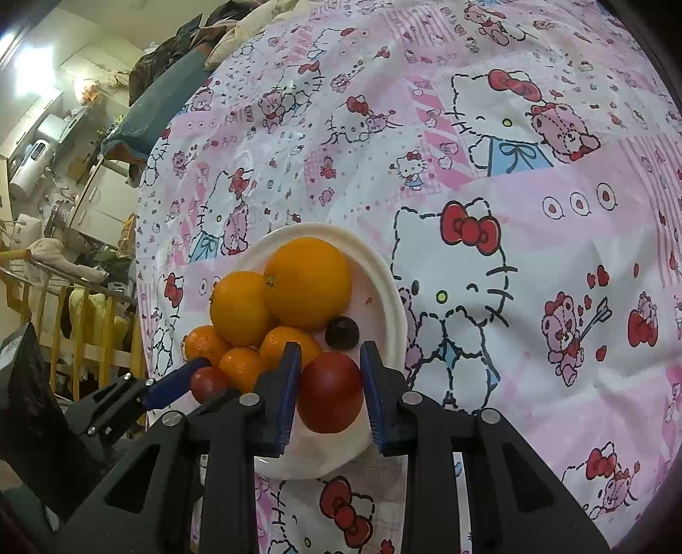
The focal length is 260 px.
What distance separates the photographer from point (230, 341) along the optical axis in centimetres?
19.7

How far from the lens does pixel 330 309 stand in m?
0.167

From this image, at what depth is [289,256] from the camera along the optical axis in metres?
0.166

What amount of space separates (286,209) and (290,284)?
0.101 m

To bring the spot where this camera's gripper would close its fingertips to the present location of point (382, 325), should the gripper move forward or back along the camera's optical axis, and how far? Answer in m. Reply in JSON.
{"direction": "forward", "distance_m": 0.030}

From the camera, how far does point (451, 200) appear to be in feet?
0.508

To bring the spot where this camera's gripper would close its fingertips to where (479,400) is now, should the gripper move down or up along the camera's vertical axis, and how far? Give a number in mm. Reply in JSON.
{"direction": "down", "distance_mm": 27}

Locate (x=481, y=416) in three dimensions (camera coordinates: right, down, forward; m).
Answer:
(0.049, 0.043, 0.067)

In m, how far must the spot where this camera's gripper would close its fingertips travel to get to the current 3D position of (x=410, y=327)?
0.053

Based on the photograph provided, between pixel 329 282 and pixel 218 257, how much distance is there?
16.6 cm

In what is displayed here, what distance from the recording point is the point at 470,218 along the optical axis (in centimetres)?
14.3

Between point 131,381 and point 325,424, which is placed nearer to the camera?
point 325,424

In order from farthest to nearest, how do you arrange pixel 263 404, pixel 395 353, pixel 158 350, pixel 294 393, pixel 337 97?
pixel 158 350
pixel 337 97
pixel 395 353
pixel 294 393
pixel 263 404

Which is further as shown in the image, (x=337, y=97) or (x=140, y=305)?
(x=140, y=305)

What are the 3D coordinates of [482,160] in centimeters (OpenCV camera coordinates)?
(10.6, -8.6, 14.7)

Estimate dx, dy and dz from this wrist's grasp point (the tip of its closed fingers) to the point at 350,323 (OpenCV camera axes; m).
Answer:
(0.011, -0.011, 0.037)

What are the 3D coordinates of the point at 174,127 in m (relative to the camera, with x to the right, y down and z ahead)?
(-0.290, -0.290, 0.360)

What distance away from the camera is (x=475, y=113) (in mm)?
159

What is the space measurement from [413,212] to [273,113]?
264 millimetres

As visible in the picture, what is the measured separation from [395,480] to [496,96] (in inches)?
11.64

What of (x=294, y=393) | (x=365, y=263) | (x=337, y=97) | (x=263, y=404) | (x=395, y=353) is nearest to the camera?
(x=263, y=404)

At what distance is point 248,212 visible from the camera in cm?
26.3

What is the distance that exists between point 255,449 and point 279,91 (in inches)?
15.59

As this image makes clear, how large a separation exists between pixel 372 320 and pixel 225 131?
352mm

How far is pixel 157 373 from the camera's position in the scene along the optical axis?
0.865 feet

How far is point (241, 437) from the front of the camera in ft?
0.202

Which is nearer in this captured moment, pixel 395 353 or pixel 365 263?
pixel 395 353
